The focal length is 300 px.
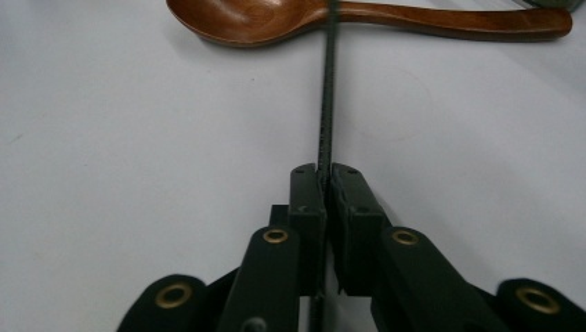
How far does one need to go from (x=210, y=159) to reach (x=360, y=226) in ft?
0.241

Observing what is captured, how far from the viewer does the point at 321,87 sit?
0.133 meters

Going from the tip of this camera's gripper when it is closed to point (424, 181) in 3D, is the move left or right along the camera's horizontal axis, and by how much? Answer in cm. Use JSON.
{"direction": "right", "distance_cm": 4.0}

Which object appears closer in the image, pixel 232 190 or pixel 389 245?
pixel 389 245

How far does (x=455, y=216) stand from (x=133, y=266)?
11.6 cm

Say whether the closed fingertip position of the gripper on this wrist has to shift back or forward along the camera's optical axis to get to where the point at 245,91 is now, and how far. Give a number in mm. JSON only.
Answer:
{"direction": "forward", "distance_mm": 23}

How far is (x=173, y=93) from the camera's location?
5.43 inches

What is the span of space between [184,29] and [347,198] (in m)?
0.132

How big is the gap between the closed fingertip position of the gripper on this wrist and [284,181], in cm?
1.3

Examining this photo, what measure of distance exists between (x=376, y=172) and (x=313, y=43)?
7.2cm

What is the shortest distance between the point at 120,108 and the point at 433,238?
140 millimetres

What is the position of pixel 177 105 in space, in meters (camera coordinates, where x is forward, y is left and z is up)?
(0.135, 0.052, 0.027)

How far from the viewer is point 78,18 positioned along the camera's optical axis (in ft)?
0.537

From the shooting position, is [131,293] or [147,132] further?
[147,132]

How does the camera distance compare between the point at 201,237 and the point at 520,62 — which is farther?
the point at 520,62

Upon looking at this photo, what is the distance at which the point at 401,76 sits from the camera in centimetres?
13.3

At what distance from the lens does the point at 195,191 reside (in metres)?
0.117

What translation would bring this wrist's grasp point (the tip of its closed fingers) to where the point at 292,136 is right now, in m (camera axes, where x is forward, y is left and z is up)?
(0.012, 0.009, 0.019)

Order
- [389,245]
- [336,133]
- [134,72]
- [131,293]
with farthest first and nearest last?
[134,72] > [336,133] > [131,293] > [389,245]

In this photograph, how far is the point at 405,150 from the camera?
11.8cm

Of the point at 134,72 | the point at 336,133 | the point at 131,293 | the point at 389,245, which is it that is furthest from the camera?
the point at 134,72

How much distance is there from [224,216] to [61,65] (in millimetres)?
120

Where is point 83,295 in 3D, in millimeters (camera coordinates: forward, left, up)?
(103, 72, -45)

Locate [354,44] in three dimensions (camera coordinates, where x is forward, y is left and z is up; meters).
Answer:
(0.143, -0.029, 0.058)

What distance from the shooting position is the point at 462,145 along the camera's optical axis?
117mm

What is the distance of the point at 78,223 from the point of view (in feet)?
0.376

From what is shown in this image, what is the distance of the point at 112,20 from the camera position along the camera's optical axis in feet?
0.530
